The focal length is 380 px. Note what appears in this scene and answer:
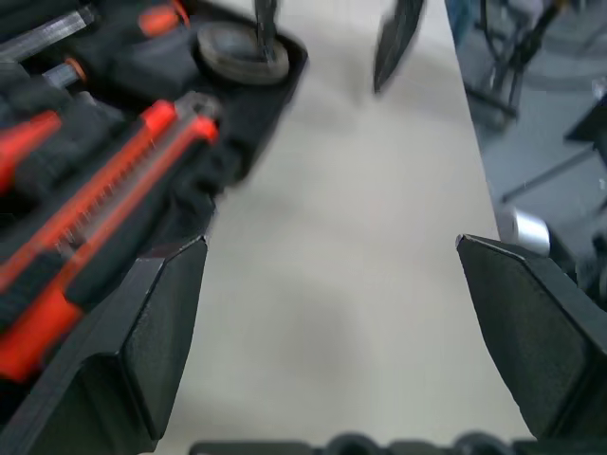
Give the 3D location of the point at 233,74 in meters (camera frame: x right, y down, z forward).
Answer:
(-0.035, -0.077, 0.186)

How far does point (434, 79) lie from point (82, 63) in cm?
24.2

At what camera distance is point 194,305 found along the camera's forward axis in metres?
0.095

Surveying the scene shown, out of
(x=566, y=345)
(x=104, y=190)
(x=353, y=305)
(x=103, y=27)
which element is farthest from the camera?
(x=103, y=27)

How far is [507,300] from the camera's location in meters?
0.080

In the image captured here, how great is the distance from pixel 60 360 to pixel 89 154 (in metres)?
0.101

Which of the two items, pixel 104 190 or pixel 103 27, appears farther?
pixel 103 27

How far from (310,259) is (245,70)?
0.339 ft

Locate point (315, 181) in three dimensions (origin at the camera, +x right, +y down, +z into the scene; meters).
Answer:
(0.006, -0.023, 0.185)

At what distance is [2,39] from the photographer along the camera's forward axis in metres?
0.161

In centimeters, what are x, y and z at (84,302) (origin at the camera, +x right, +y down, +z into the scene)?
(-6.3, 2.2, 10.6)

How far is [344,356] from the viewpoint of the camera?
135 mm

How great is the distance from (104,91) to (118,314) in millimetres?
140

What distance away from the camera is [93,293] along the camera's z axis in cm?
10.9

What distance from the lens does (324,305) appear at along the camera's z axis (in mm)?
145

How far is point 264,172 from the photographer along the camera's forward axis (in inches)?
7.12

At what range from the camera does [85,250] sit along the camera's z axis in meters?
0.113

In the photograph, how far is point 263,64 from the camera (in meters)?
0.193

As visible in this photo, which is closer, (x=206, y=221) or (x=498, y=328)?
(x=498, y=328)

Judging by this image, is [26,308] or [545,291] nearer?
[545,291]

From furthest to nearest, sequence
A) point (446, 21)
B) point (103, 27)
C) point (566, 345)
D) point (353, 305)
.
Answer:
point (446, 21) > point (103, 27) > point (353, 305) > point (566, 345)

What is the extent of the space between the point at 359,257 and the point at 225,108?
9.3 cm

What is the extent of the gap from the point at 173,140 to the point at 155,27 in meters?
0.085
